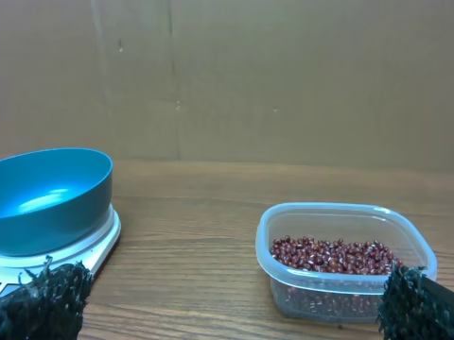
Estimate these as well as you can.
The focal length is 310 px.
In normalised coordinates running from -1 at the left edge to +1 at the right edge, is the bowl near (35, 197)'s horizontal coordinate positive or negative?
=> negative
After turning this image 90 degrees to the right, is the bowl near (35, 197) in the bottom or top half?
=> top
